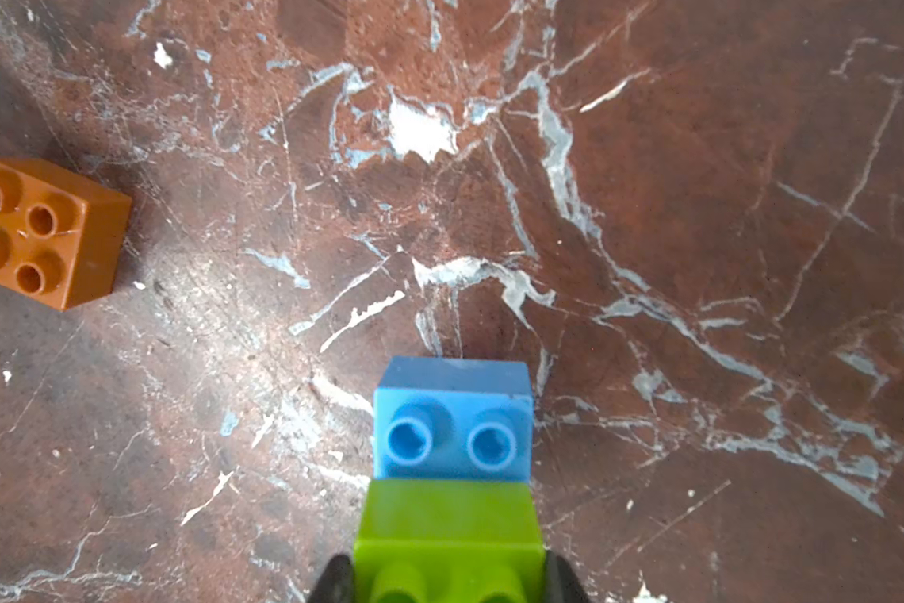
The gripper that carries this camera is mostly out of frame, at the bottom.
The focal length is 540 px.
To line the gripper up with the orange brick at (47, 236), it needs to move 4.3 inches to the left.
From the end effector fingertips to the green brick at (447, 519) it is 0.4 inches.
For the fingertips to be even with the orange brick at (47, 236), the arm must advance 2.8 inches.
